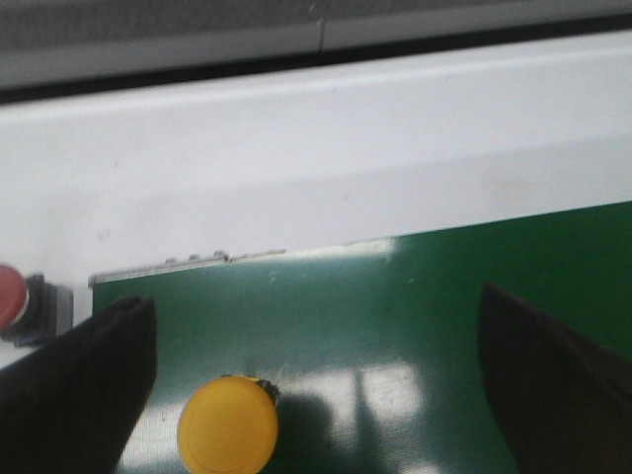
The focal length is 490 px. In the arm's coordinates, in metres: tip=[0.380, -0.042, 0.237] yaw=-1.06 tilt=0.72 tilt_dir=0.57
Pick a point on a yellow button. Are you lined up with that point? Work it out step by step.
Yellow button: at (229, 424)
Going straight down, the gripper lands at: (319, 380)
Offset right in the picture ≈ -0.026 m
Offset up in the picture ≈ -0.018 m
Picture right, in the arm's axes = (cos(yaw), sin(yaw)) = (cos(-1.06), sin(-1.06)) = (0.489, -0.872)
Picture up, in the arm's axes = (-sin(yaw), cos(yaw)) = (0.872, 0.489)
Move = offset right × picture right + offset up × picture up = -0.026 × (0.489, -0.872) + (-0.018) × (0.872, 0.489) = (-0.028, 0.014) m
Target = tip + move = (0.380, -0.042) + (-0.028, 0.014) = (0.352, -0.028) m
Distance to move = √((-0.028)² + 0.014²) = 0.031 m
Lined up (within 0.02 m)? 0.031 ≥ 0.02, so no
